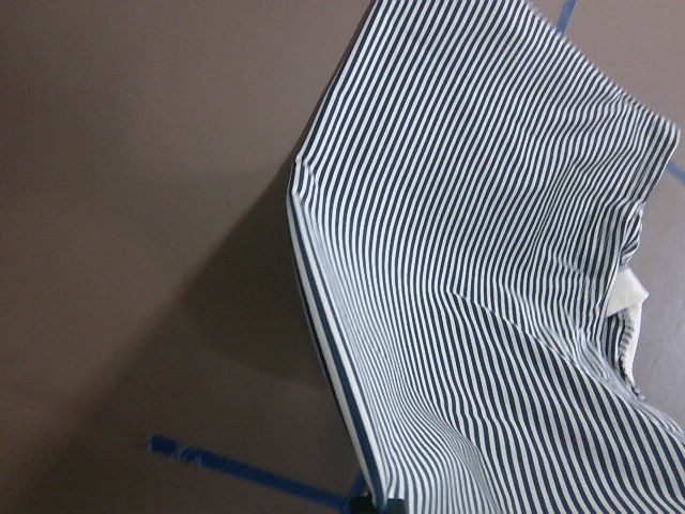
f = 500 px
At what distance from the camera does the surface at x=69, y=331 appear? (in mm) 305 mm
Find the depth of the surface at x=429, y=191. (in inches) 15.1 in
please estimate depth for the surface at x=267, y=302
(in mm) 347 mm
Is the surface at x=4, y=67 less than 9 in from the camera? no
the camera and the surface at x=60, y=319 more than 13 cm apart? yes
